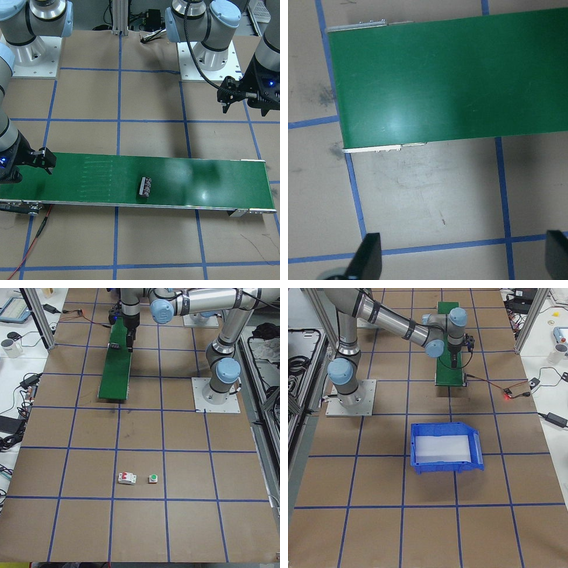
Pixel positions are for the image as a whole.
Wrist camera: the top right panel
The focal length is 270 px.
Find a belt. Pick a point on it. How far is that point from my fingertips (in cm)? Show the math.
Where the fingertips would meet: pixel (461, 237), depth: about 16.0 cm
Belt: pixel (485, 76), depth: about 34.3 cm
Ahead = object depth - fingertip depth = 34.3 - 16.0 = 18.3 cm
Right of the fingertips: about 4.5 cm
Down from the fingertips: about -13.9 cm
Total distance = sqrt(ahead^2 + right^2 + down^2) = sqrt(18.3^2 + 4.5^2 + (-13.9)^2) = 23.4 cm
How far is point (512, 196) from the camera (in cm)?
43.7
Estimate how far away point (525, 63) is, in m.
0.340
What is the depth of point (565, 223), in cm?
44.0
